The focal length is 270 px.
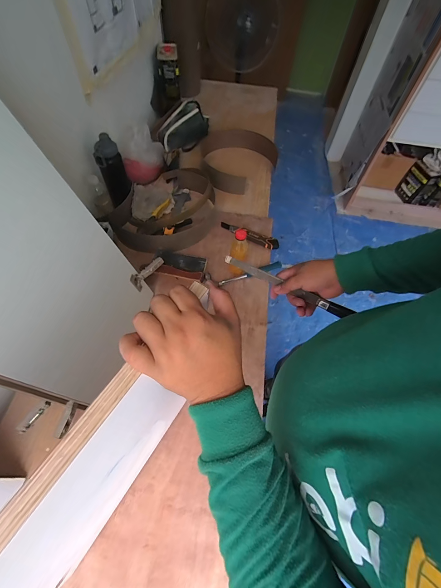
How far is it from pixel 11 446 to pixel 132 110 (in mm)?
1121

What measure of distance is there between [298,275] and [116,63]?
963 millimetres

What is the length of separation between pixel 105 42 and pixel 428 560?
1219mm

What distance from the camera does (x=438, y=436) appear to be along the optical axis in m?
0.173

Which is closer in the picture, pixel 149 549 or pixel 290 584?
pixel 290 584

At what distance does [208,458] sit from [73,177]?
881 mm

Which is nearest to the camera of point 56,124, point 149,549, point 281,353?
point 149,549

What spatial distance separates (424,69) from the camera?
3.879ft

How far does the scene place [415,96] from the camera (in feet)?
4.246

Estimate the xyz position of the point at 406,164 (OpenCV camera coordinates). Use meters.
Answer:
(1.180, -0.818, 1.702)

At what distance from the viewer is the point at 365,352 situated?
0.248m

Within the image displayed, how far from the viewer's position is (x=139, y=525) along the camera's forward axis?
552mm

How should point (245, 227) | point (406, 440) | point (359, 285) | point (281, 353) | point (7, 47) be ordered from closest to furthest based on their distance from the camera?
1. point (406, 440)
2. point (359, 285)
3. point (7, 47)
4. point (245, 227)
5. point (281, 353)

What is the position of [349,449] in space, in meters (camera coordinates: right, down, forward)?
(0.105, 0.127, 0.219)

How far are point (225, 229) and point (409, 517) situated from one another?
897 mm

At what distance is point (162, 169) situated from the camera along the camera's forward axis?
1066mm

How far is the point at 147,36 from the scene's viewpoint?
1.071m

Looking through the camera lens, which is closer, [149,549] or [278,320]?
[149,549]

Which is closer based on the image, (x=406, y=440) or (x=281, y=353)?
(x=406, y=440)

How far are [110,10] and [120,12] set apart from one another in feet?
0.218

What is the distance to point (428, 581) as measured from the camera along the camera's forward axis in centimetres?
14.2

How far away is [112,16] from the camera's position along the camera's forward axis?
0.810 meters

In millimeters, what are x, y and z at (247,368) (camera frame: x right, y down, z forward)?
(72, 200, 724)
